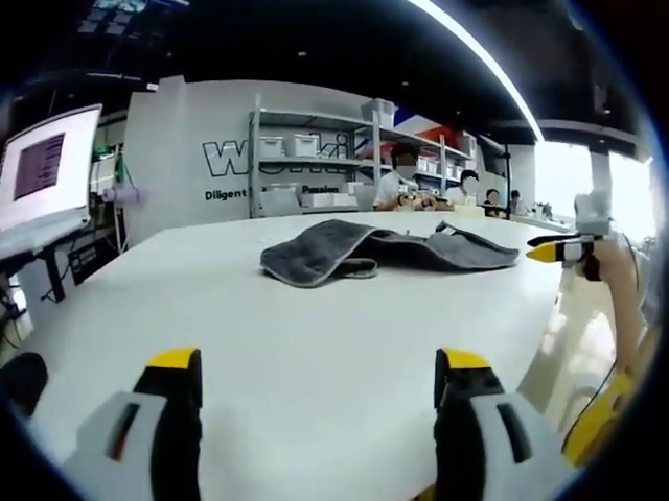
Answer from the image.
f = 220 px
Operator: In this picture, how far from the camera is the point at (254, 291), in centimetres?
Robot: About 33.7 centimetres.
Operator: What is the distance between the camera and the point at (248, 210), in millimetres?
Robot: About 3099 millimetres.
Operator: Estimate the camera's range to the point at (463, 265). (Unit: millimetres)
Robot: About 398 millimetres.
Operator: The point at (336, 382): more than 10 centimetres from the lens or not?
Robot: Yep.
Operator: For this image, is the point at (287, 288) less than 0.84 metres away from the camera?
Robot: Yep.
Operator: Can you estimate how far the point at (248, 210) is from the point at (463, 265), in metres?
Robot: About 3.165 metres.
